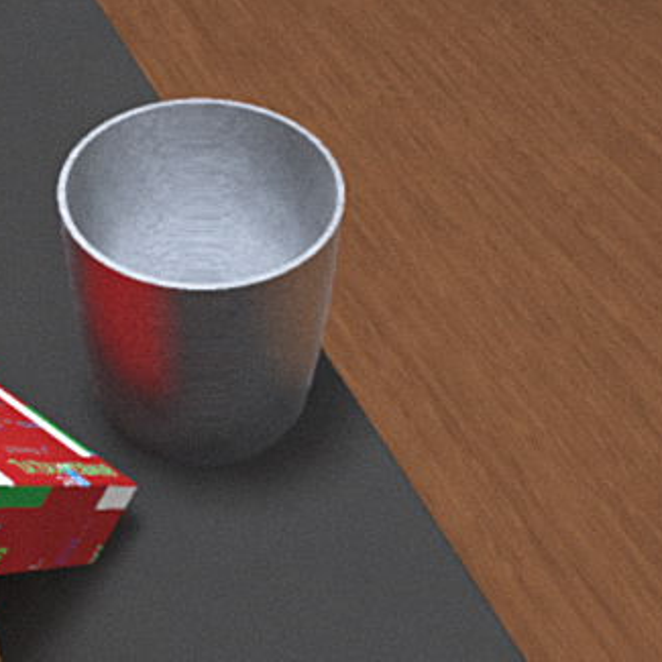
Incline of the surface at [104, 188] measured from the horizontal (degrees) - 89 deg
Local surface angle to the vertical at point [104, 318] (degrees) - 1 deg
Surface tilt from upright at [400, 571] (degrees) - 90 deg
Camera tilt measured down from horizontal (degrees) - 49 deg
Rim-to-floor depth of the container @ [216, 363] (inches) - 3.6 inches
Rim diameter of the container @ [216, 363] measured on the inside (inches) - 3.5 inches
